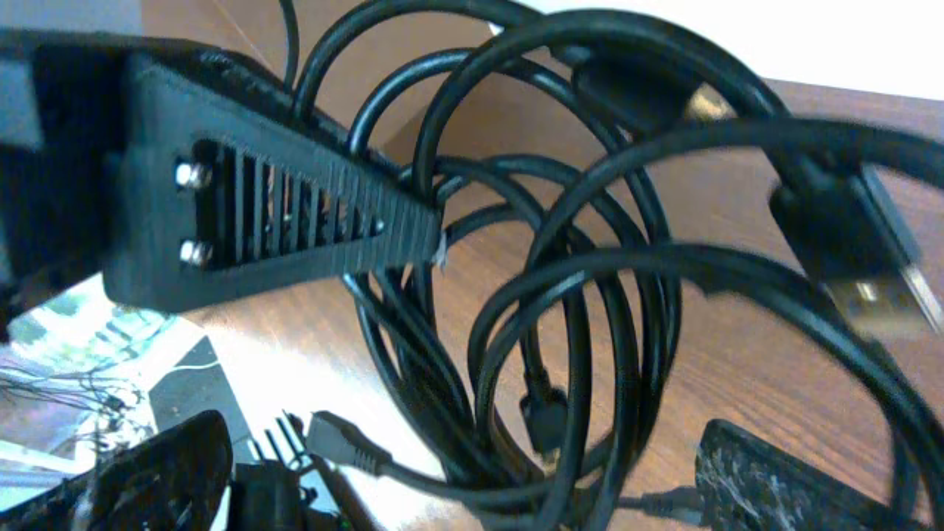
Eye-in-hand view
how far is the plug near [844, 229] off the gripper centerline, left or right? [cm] right 6.3 cm
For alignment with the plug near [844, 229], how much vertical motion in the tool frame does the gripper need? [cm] up 4.4 cm
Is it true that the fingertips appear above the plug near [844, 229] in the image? no
